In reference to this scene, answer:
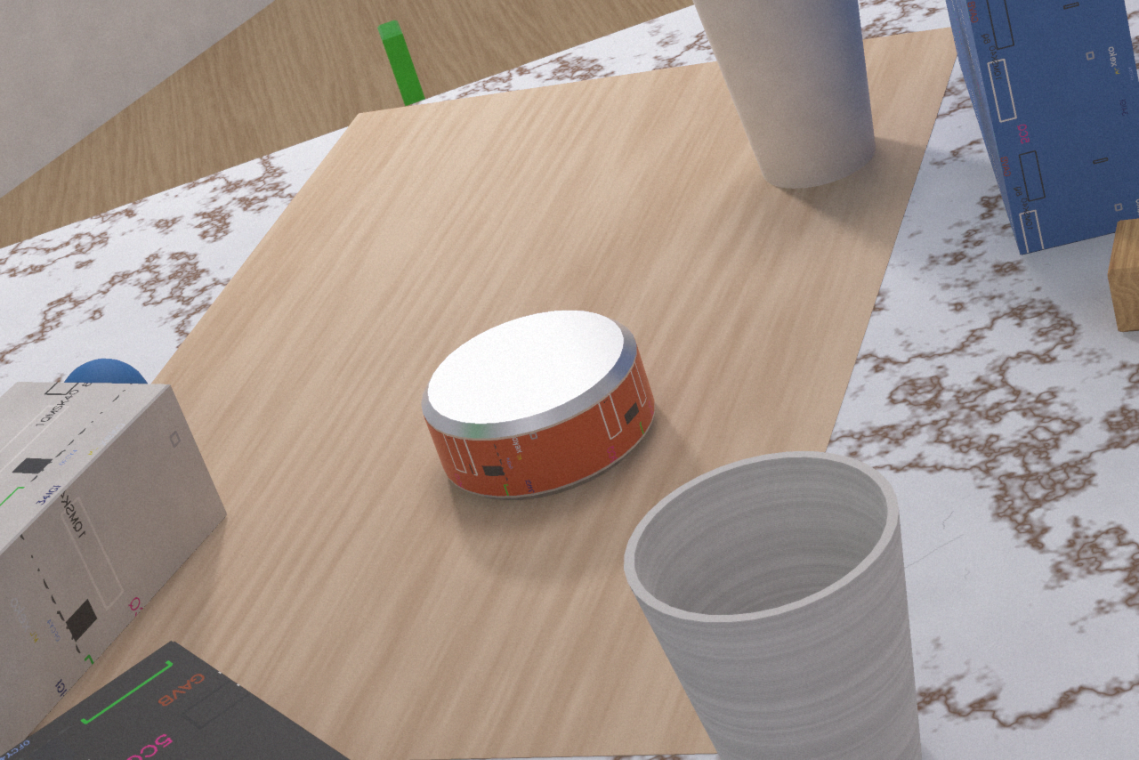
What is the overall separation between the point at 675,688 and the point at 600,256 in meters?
0.313

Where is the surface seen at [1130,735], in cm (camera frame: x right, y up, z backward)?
(15.9, -10.1, -64.5)

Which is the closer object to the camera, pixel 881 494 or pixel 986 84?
pixel 881 494

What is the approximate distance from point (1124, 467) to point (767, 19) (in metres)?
0.281

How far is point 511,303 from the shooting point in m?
0.982

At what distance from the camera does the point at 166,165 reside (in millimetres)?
3610

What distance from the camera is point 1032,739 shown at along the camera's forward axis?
2.149 feet

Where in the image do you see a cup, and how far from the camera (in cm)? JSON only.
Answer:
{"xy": [805, 650], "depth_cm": 60.1}

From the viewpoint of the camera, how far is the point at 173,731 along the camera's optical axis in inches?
28.84

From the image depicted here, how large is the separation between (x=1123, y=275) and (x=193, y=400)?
0.406 metres

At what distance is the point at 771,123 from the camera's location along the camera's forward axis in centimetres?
97.9

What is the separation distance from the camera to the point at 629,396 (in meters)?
0.839

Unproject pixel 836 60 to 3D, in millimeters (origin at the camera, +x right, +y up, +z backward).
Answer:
(113, 136, -963)

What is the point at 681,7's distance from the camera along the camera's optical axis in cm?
355.5

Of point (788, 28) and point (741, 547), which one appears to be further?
point (788, 28)

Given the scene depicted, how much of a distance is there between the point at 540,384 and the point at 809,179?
210 mm

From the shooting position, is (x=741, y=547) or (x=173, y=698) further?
(x=173, y=698)

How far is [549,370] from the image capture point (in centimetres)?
84.8
